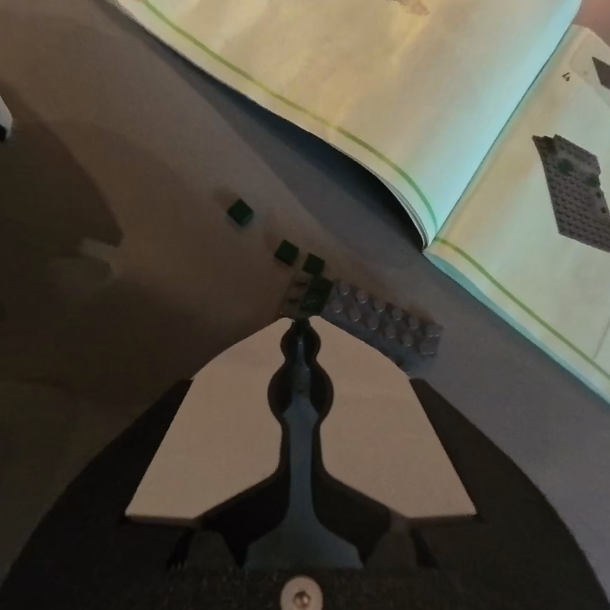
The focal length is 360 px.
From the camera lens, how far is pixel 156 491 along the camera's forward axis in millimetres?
64

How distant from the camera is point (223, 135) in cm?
16.8

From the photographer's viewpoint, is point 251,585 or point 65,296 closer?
point 251,585

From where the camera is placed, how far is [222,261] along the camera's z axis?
15.4 cm

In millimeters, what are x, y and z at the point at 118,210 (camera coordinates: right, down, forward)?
(-74, -36, 149)

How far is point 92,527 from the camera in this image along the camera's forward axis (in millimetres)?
58

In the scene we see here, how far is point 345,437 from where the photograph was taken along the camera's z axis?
0.076 meters

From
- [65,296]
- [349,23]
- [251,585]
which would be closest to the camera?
[251,585]

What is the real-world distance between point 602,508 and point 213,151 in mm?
242

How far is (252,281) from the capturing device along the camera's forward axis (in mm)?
154

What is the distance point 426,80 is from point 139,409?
182 mm

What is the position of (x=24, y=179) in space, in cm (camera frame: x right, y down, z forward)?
(-10.7, -4.6, 14.4)

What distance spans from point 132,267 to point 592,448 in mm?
225

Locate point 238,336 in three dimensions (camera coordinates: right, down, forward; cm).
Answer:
(-2.7, 1.4, 14.7)

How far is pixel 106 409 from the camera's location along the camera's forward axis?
5.09 inches

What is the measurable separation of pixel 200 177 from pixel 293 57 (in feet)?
0.222

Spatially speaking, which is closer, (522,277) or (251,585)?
(251,585)

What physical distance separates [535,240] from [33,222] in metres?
0.222

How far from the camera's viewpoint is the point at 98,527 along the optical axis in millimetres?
58

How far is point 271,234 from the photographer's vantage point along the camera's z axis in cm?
16.1

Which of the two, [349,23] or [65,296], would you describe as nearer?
[65,296]

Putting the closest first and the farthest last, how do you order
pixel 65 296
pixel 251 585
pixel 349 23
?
1. pixel 251 585
2. pixel 65 296
3. pixel 349 23

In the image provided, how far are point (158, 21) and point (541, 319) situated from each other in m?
0.218
